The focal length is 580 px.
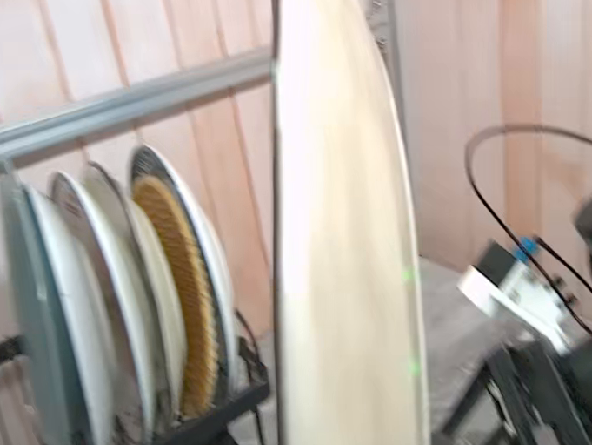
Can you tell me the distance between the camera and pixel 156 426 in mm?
431

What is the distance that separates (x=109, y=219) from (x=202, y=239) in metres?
0.06

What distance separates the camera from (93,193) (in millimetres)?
450

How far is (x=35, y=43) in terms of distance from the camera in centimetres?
66.3

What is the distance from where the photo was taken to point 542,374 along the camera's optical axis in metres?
0.37

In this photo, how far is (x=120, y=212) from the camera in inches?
16.36

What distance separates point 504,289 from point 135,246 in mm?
258

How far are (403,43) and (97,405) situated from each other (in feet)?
2.38

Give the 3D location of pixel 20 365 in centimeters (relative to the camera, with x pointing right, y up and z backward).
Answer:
(-30.2, -14.2, -73.9)

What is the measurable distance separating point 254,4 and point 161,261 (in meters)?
0.49

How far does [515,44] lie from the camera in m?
0.78

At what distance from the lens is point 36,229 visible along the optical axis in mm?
383

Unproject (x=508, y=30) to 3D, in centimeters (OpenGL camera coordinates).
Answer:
(30.5, 25.5, -78.0)

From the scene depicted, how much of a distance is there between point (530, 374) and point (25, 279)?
32.9 cm

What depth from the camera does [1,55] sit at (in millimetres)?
649

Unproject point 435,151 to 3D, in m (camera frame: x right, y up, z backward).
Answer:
(0.241, 0.113, -0.972)

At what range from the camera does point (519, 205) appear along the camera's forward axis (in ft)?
2.90

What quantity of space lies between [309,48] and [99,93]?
0.70 m
